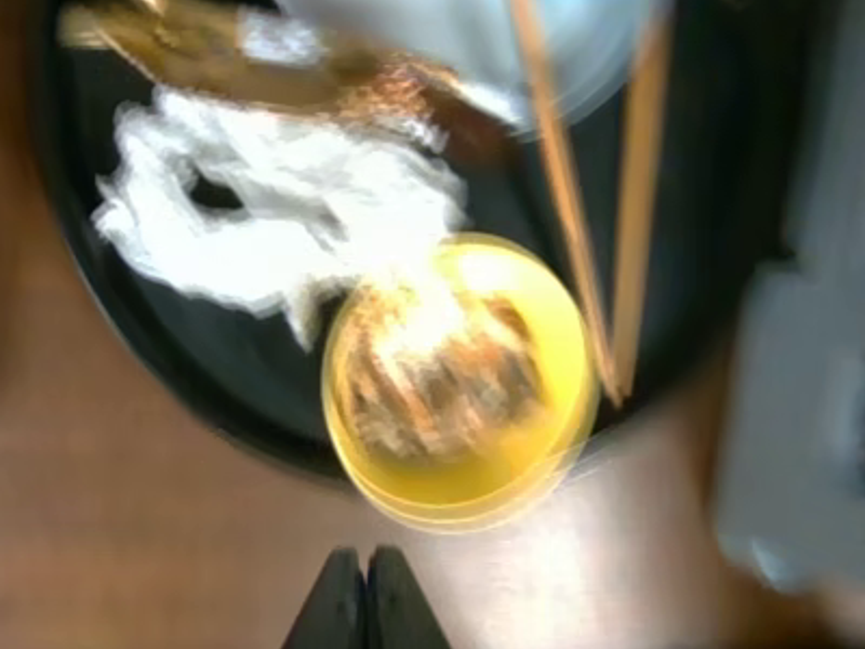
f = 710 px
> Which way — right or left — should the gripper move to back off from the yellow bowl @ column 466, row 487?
left
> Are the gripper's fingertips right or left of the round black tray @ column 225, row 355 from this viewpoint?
right
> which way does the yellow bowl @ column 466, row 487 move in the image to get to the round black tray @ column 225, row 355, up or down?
up
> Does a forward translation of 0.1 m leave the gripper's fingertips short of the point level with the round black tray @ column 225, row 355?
yes
